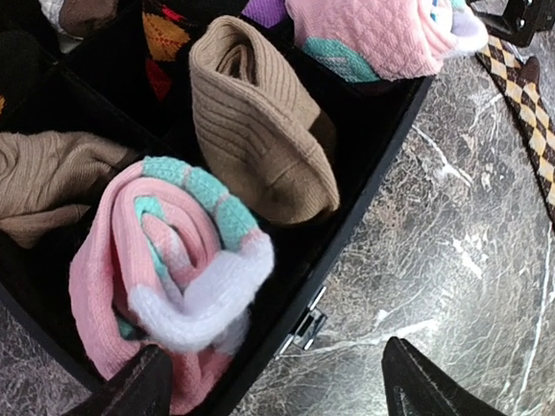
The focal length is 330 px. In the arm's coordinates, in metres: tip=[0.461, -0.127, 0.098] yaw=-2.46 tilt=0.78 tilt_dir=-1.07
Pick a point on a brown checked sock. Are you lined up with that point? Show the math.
Brown checked sock: at (516, 79)
Going straight down, the gripper lands at: (275, 358)
Offset right in the picture: about 0.279 m
Offset up in the picture: about 0.217 m
Picture right, in the arm's axes = (cos(yaw), sin(yaw)) = (cos(-2.46), sin(-2.46)) = (-0.777, -0.630)
Picture up, in the arm's axes = (-sin(yaw), cos(yaw)) = (0.630, -0.777)
Move = offset right * picture right + offset up * picture up = 0.279 * (-0.777, -0.630) + 0.217 * (0.630, -0.777) = (-0.080, -0.344) m
Target = tip + move = (0.461, -0.127) + (-0.080, -0.344) = (0.381, -0.471) m
Distance to move = sqrt((-0.080)^2 + (-0.344)^2) = 0.353 m
Lined up (within 0.02 m)? 0.353 >= 0.02, so no
